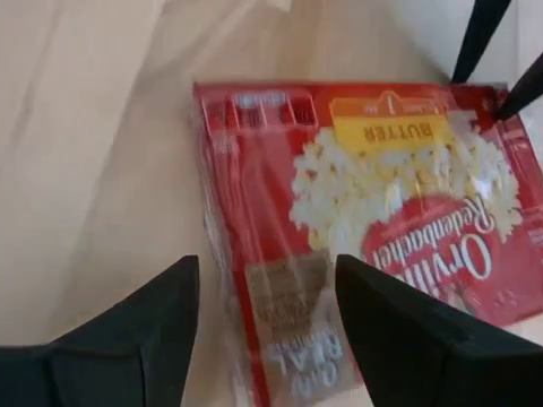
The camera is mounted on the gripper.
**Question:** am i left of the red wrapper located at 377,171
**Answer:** Yes.

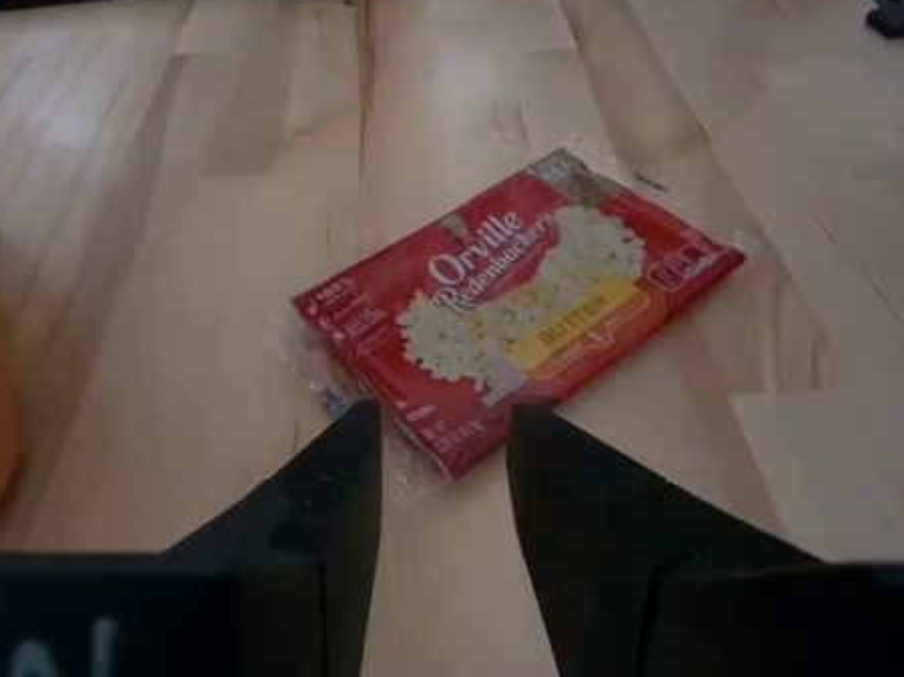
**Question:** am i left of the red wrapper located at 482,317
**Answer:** Yes.

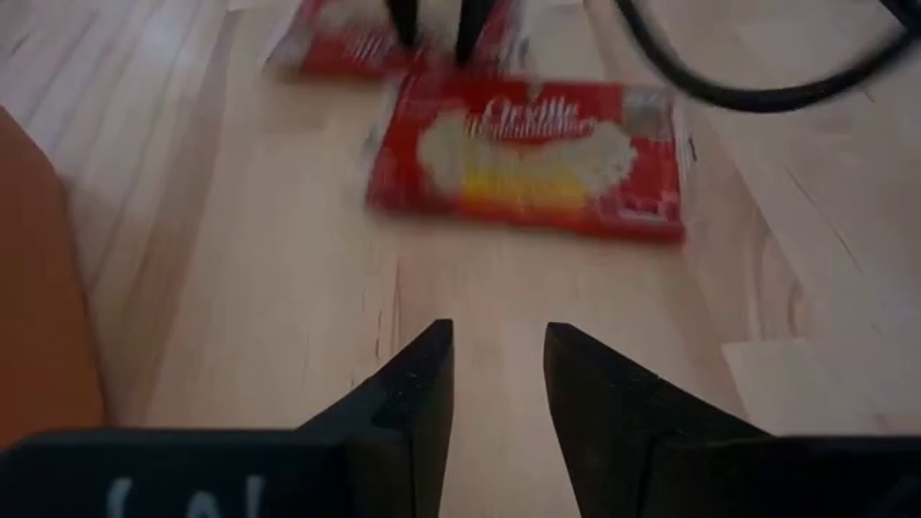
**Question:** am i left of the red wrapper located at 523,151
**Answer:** Yes.

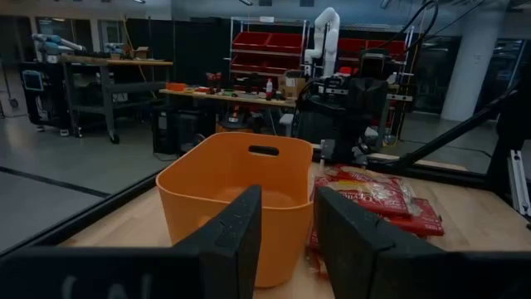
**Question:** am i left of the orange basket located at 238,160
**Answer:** No.

